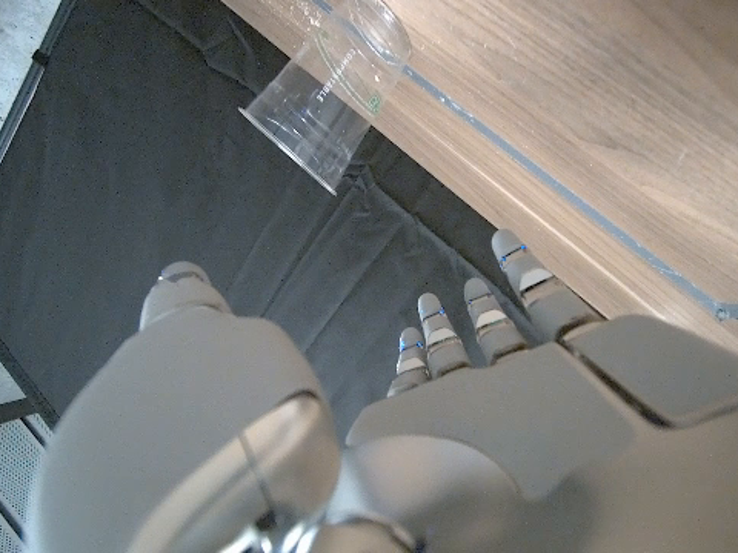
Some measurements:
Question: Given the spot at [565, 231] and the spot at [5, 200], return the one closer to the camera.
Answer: the spot at [565, 231]

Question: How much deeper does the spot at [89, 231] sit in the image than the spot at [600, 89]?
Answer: 24.5 inches

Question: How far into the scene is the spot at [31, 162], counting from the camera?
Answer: 33.7 inches

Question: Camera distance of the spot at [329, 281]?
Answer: 24.3 inches

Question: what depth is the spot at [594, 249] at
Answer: 12.9 inches

